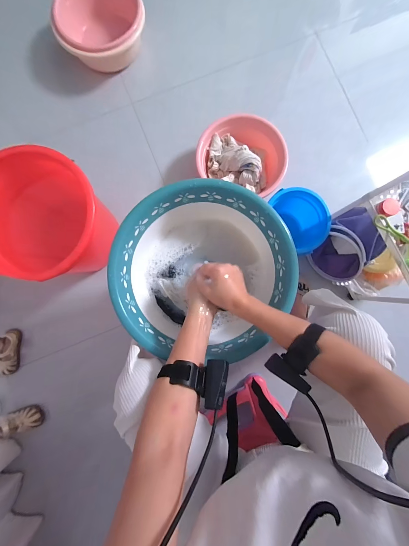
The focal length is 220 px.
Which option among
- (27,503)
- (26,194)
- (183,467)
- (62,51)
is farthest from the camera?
(62,51)

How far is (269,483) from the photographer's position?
227 millimetres

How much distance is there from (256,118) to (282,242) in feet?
1.805

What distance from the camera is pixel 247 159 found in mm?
760

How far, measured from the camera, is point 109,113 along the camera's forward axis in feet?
2.931

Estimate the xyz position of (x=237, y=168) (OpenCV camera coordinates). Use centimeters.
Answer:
(11.6, -36.9, 77.7)

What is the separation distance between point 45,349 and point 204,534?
859 millimetres

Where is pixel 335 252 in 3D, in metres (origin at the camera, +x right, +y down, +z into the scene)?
(0.453, -0.070, 0.757)

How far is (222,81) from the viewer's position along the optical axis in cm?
103.2

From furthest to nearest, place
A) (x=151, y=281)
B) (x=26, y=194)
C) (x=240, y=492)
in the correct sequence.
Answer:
(x=26, y=194) → (x=151, y=281) → (x=240, y=492)

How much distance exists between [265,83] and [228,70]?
18.1cm

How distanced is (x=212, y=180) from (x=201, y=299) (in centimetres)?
24.2

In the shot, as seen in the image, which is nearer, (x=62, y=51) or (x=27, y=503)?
(x=27, y=503)

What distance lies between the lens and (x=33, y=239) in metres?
0.720

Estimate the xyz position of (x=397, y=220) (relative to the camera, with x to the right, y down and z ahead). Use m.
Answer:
(0.488, -0.133, 0.553)

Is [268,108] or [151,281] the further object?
[268,108]

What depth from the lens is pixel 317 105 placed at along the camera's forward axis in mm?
926

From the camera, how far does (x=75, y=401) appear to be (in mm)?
842

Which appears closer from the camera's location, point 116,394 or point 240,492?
point 240,492

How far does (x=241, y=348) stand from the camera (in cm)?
42.9

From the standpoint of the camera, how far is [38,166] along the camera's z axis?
65.1 cm

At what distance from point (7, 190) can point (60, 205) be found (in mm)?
147

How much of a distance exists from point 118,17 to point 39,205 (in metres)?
0.841
